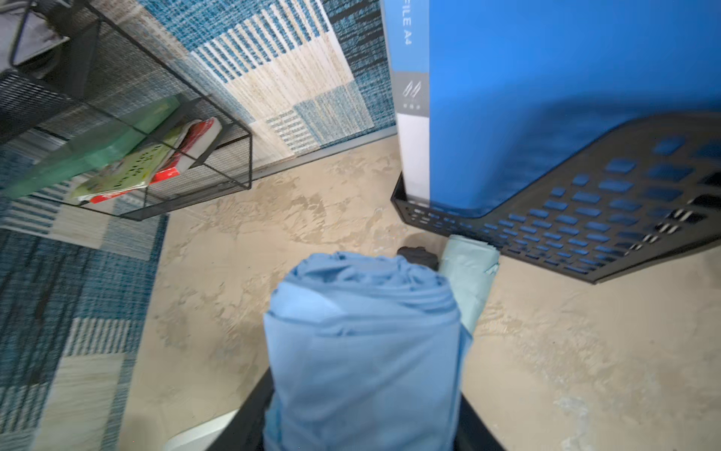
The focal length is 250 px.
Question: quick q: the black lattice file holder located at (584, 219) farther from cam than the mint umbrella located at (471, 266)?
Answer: nope

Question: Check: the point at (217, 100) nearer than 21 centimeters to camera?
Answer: nope

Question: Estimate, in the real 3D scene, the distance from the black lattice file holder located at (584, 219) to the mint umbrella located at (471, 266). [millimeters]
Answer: 147

